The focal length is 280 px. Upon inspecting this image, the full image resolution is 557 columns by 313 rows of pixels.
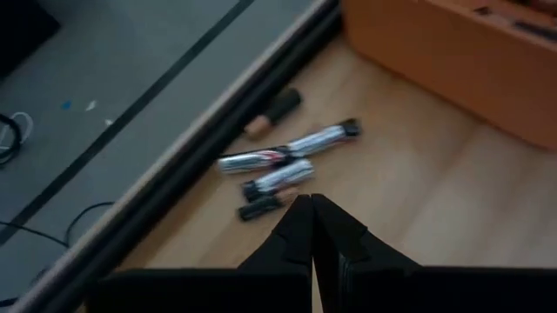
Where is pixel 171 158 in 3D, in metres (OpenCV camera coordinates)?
(-0.077, 0.000, 0.199)

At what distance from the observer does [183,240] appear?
0.642ft

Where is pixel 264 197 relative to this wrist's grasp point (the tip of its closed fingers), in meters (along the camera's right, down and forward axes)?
(-0.021, 0.007, 0.078)

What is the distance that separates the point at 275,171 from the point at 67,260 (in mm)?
154

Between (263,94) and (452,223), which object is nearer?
(452,223)

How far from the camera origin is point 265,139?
212 millimetres

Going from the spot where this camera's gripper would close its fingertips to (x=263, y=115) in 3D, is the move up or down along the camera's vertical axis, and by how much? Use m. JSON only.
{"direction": "up", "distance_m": 0.051}

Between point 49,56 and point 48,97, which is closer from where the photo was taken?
point 48,97

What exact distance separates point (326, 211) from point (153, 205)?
14.8 centimetres

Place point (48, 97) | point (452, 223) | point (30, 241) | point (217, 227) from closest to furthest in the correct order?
point (452, 223)
point (217, 227)
point (30, 241)
point (48, 97)

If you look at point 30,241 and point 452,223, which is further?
point 30,241

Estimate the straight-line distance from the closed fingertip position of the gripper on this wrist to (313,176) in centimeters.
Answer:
8.5

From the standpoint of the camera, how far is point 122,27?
1.623 meters

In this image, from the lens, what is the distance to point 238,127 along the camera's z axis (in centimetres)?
20.8

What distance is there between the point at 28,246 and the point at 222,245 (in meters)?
1.488

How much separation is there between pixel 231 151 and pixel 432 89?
150 mm

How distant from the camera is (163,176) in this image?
7.75 inches

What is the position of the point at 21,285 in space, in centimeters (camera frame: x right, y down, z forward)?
(-105.4, 51.6, 113.7)

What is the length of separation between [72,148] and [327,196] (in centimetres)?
156.8

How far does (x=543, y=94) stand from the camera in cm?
13.7

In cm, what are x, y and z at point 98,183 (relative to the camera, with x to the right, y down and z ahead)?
(-81.3, 11.2, 125.1)

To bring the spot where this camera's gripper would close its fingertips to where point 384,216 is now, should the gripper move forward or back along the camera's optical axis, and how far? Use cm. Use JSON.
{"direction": "forward", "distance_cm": 6.7}

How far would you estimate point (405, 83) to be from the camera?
20.8 cm

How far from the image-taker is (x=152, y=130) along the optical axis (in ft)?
4.266

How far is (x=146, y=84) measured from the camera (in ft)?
4.649

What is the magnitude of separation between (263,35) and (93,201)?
1.092 m

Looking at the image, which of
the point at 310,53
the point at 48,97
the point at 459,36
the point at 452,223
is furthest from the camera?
the point at 48,97
